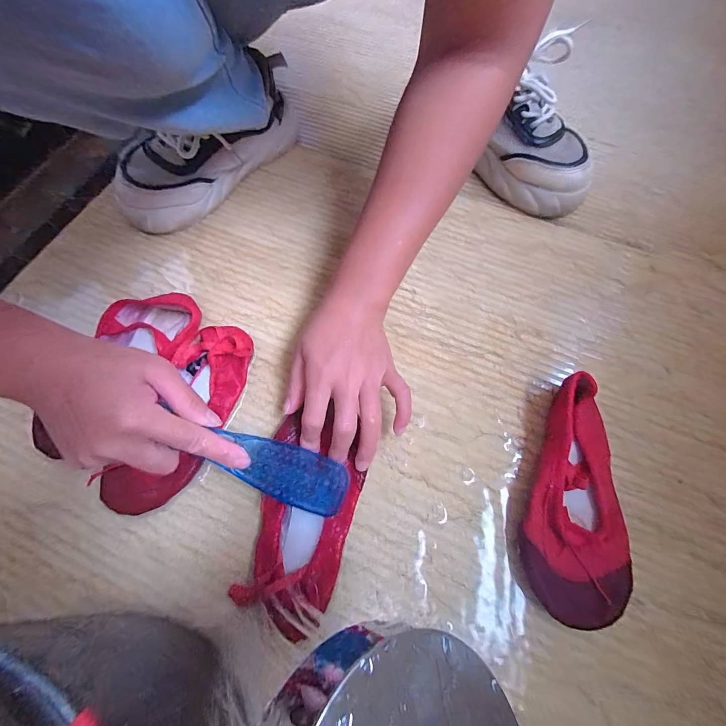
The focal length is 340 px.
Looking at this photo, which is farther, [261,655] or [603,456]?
[603,456]

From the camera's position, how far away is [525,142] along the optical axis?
0.363 m

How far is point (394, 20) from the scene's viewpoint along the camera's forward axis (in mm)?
627

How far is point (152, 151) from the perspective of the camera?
1.182ft

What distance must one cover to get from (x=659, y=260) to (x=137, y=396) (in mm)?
520

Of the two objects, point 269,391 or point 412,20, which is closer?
point 269,391

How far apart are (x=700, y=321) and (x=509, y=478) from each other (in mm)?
261

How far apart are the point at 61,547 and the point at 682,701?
46.8 cm

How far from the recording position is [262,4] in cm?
34.2

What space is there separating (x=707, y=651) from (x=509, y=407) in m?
0.211

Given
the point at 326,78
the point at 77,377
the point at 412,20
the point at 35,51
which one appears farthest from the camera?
the point at 412,20

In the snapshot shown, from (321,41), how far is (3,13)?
0.566 meters

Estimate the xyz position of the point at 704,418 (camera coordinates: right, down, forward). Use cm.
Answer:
(30.7, 4.9, 30.8)

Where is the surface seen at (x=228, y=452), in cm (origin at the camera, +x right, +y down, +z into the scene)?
(-9.8, 6.5, 24.9)

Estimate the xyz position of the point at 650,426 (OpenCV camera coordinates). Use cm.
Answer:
(26.0, 5.7, 31.0)

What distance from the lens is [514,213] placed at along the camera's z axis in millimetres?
405

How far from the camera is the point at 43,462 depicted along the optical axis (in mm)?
299

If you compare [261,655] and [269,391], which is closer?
[261,655]

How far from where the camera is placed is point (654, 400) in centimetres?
31.9

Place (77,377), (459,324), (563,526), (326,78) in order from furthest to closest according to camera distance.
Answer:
1. (326,78)
2. (459,324)
3. (563,526)
4. (77,377)

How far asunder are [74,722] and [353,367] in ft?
0.703

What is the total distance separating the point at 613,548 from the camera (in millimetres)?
260

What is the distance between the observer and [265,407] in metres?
0.316
